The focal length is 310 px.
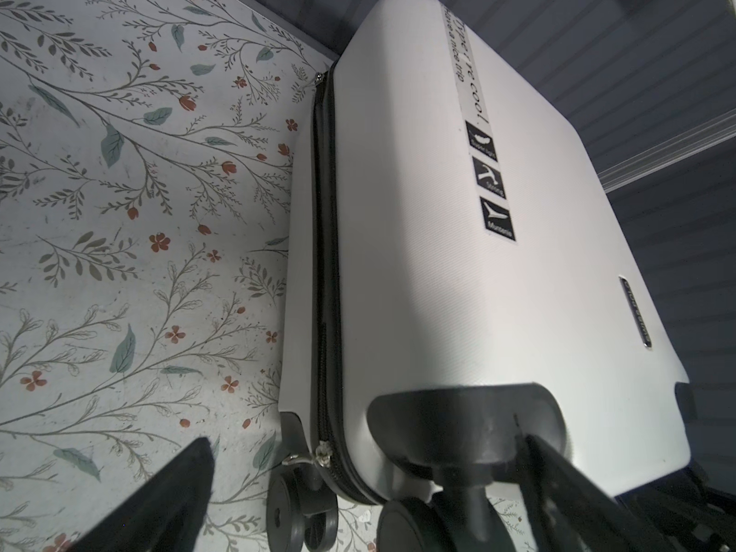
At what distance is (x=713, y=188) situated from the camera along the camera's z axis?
62.4cm

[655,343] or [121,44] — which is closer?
[655,343]

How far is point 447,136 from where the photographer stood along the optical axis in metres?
0.177

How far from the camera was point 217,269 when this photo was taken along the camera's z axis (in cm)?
29.9

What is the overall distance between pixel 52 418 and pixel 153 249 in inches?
5.25

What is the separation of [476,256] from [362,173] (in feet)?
0.283

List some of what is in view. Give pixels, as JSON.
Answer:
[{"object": "wheel housing", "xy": [462, 420]}]

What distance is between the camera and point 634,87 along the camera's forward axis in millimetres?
562

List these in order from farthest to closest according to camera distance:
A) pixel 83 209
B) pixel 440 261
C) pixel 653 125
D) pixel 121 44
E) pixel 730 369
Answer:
pixel 653 125
pixel 730 369
pixel 121 44
pixel 83 209
pixel 440 261

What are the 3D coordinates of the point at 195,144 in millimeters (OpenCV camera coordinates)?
(-179, -128, 320)

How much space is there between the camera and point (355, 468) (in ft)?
0.516

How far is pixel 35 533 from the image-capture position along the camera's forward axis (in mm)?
196

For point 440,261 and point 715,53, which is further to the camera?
point 715,53

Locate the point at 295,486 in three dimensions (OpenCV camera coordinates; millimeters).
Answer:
(-52, 140, 220)

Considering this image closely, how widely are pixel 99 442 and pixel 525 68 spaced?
714mm

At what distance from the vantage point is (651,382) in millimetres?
224

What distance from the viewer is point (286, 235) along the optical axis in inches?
13.82

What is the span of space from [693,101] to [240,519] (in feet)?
3.064
